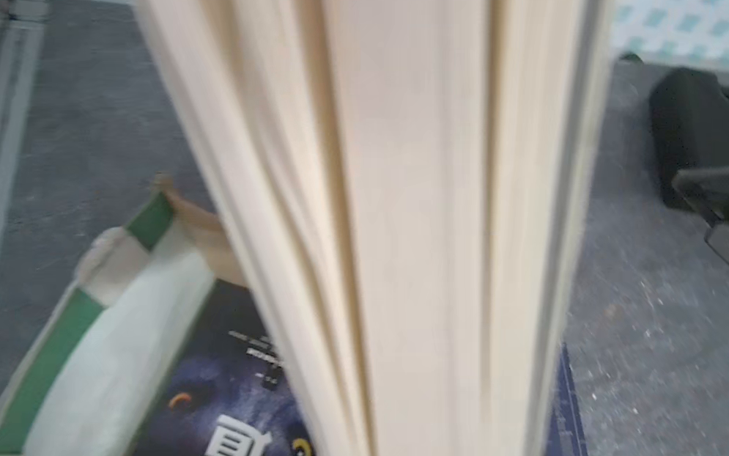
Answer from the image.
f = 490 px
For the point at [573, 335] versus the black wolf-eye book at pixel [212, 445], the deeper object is the point at [573, 335].
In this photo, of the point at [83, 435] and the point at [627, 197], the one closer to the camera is the point at [83, 435].
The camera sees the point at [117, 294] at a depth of 0.317m.
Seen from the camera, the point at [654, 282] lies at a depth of 0.624m.
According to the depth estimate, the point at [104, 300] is 0.308m from the camera.
